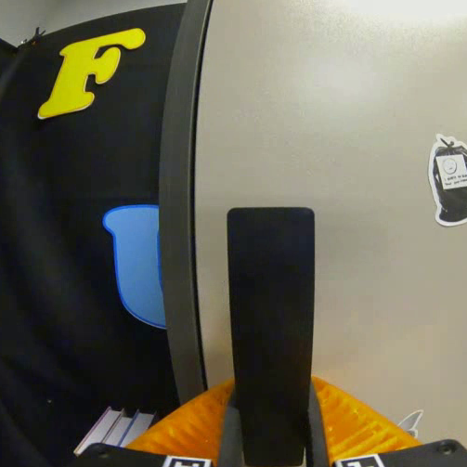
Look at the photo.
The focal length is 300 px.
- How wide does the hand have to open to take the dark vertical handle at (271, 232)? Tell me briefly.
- About 0.028 m across.
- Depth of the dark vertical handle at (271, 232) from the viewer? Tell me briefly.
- About 0.097 m.
